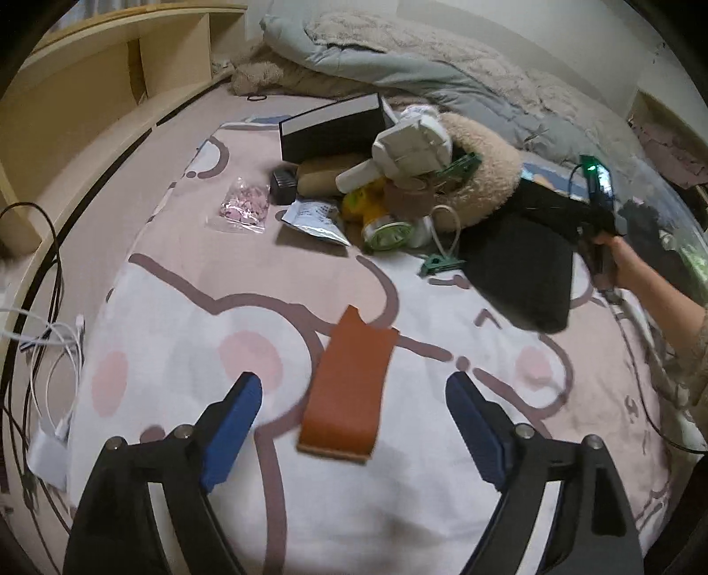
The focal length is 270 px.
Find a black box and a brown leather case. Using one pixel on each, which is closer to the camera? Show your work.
Black box: at (332, 128), depth ≈ 22.2 cm
Brown leather case: at (349, 389), depth ≈ 16.1 cm
Comparison: 16.1 < 22.2
Answer: brown leather case
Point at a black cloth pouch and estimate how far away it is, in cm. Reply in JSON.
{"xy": [526, 274], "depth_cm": 22.5}
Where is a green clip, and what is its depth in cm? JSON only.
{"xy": [440, 265], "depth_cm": 24.9}
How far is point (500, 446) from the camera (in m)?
0.07
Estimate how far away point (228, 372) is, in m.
0.16
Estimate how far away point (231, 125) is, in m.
0.30
